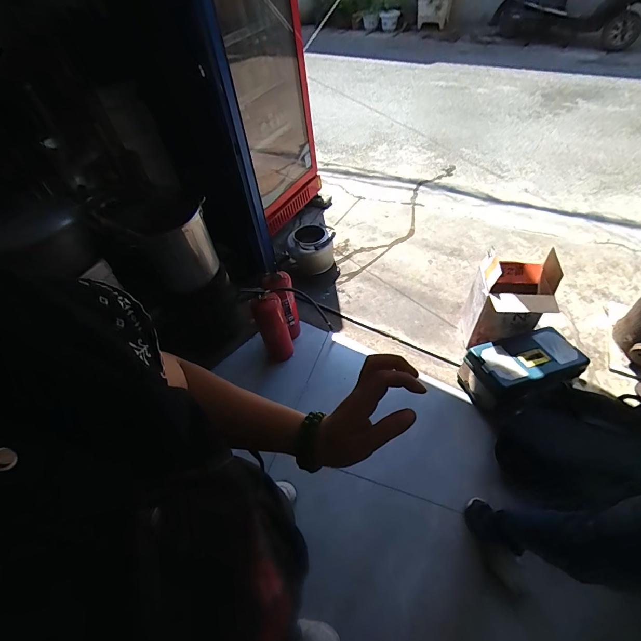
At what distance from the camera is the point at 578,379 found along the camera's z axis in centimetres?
151.5

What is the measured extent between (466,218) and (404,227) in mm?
437

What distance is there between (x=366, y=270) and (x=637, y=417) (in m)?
1.395

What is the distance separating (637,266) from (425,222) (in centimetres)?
125.4

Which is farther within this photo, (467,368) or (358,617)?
(467,368)

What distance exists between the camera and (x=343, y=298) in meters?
1.984

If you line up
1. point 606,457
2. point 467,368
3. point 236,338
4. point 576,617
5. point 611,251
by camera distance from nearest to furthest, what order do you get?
point 576,617, point 606,457, point 467,368, point 236,338, point 611,251

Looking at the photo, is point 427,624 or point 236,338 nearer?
point 427,624

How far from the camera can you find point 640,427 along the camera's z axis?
45.60 inches

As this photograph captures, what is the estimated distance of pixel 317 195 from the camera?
265.7cm

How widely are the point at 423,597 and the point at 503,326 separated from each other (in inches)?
43.69

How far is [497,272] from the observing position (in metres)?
1.393

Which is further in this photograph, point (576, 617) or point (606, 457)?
point (606, 457)

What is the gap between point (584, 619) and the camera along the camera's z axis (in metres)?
0.991

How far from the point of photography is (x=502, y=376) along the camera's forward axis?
1.344m

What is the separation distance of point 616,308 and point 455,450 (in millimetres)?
1276

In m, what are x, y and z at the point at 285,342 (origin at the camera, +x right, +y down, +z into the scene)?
(-0.159, 0.099, 1.589)

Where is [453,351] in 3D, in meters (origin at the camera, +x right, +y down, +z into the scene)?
(0.663, 0.157, 1.727)

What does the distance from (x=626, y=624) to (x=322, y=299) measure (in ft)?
5.440

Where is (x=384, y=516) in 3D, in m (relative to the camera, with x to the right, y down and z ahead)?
(0.242, 0.737, 1.302)

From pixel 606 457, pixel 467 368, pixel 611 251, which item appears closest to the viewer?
pixel 606 457

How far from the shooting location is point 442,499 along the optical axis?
1382 mm

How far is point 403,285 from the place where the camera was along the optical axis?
208.3 cm
